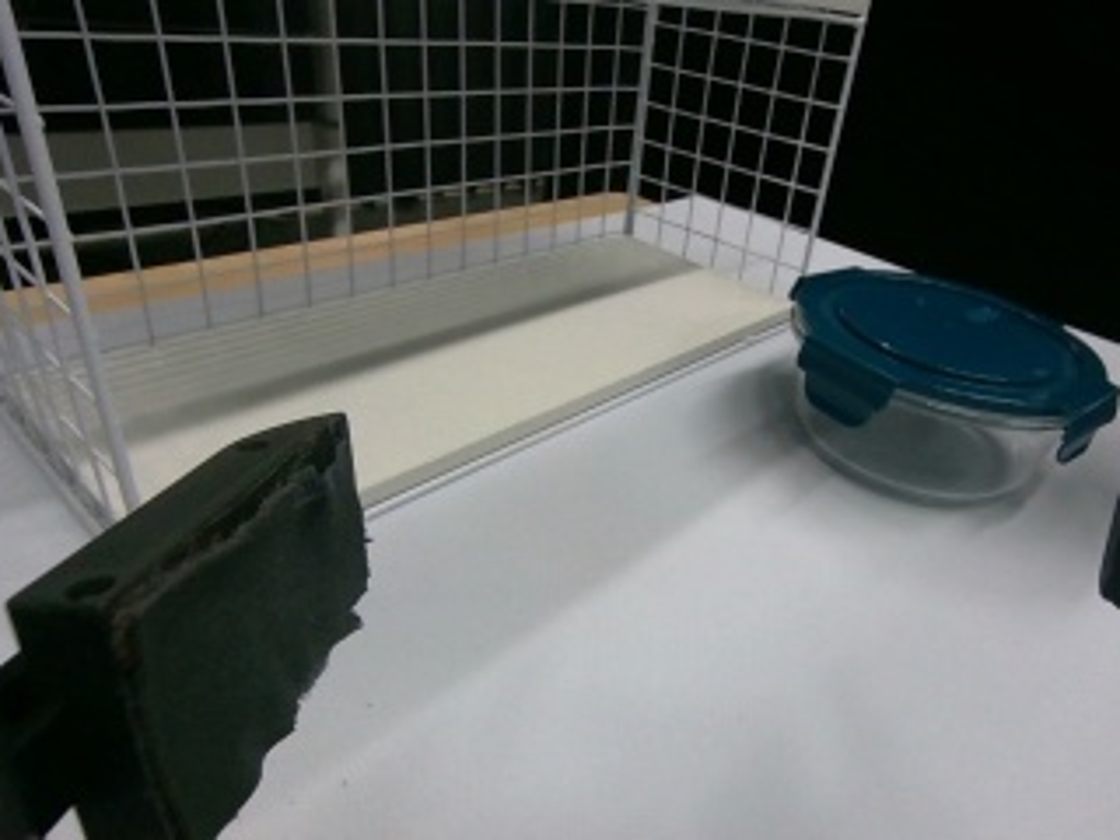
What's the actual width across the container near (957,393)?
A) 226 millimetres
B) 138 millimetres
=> B
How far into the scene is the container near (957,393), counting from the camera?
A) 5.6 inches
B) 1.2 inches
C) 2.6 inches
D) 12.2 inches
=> D
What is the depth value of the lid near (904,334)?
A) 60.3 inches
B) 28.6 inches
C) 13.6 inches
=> C
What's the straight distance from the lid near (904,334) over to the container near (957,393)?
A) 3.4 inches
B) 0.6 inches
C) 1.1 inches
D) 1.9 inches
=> D
